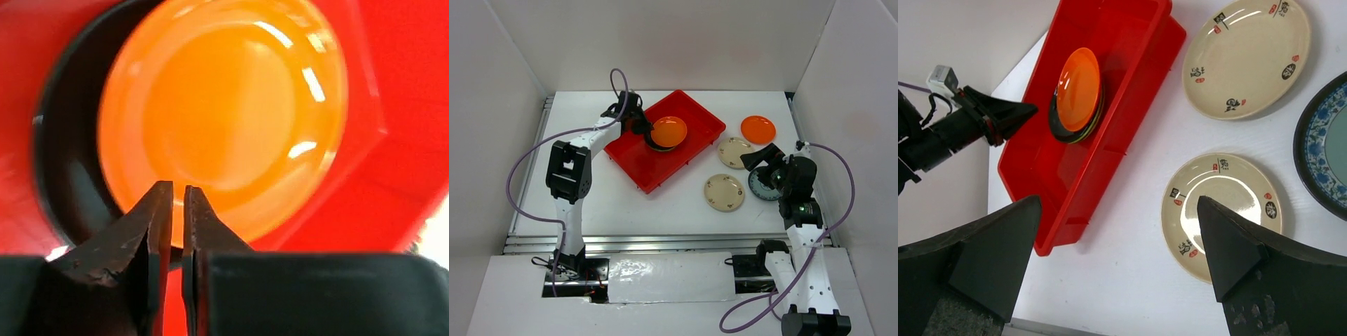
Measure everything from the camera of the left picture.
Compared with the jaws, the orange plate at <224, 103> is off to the right.
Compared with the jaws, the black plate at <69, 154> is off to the left.
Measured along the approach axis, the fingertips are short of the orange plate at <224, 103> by 3.2 inches.
